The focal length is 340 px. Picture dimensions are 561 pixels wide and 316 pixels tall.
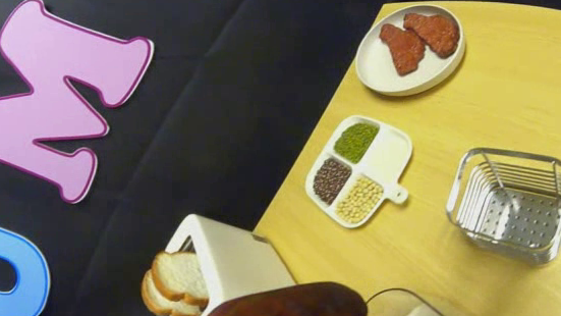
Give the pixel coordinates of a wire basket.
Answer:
(509, 203)

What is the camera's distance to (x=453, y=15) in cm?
39.9

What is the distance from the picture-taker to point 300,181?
1.872 feet

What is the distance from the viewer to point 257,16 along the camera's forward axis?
24.54 inches

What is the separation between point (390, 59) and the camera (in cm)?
51.5

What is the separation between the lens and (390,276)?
14.17 inches

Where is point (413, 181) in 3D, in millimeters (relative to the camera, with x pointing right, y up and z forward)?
(174, -30, 399)

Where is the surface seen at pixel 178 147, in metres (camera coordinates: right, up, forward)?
(-0.193, 0.026, 0.605)

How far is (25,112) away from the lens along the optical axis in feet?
1.481

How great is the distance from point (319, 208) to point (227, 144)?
0.250 meters

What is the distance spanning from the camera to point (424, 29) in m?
0.458

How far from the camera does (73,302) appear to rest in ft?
1.767

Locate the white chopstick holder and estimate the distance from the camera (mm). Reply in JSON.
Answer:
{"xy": [236, 263], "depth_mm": 402}

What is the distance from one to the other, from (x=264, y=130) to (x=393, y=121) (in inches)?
11.56

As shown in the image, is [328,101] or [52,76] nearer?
[52,76]

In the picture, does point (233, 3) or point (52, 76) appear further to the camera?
point (233, 3)

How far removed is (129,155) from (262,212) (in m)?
0.321

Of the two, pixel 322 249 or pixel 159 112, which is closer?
pixel 322 249

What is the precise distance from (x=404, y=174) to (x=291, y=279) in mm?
233
